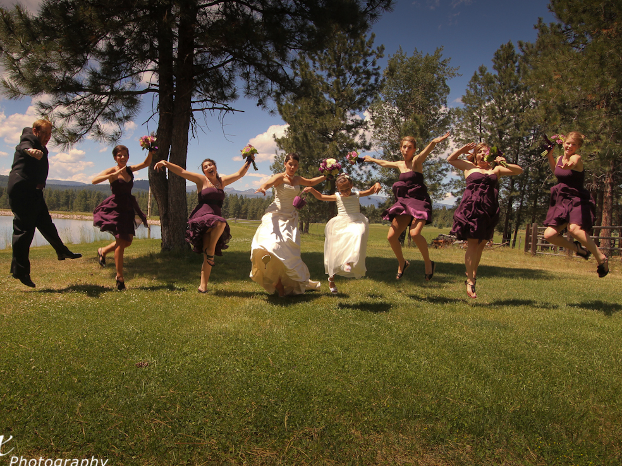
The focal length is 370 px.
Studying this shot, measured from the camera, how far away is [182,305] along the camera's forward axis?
20.0 feet

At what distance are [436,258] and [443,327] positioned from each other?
10288 mm

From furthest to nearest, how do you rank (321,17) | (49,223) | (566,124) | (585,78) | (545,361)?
(566,124)
(585,78)
(321,17)
(49,223)
(545,361)

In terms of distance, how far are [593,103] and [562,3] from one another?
167 inches

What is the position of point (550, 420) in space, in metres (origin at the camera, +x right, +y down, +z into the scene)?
(2.19, 1.72, 3.56)

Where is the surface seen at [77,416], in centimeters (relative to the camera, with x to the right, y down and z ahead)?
(-201, 157, 306)

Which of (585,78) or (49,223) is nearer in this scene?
(49,223)

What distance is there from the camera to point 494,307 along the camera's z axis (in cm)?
710

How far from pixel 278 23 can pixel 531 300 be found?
8.95 metres

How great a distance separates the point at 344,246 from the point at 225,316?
2443 millimetres

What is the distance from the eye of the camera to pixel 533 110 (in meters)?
27.0

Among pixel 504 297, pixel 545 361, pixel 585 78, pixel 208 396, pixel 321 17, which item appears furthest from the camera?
pixel 585 78

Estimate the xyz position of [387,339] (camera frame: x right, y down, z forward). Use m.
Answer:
(1.03, 1.44, 5.08)

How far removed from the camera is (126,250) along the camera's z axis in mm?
12971

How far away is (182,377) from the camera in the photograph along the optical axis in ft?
12.2

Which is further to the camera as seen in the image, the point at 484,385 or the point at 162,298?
the point at 162,298

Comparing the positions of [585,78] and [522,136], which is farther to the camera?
[522,136]

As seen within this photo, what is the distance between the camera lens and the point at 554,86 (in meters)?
13.7

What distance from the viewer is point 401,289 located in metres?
8.26

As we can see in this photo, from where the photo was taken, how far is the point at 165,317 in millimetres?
5439

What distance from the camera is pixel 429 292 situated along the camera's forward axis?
26.7 feet

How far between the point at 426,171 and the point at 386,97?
6063 millimetres

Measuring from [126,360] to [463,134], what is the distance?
30.8 m
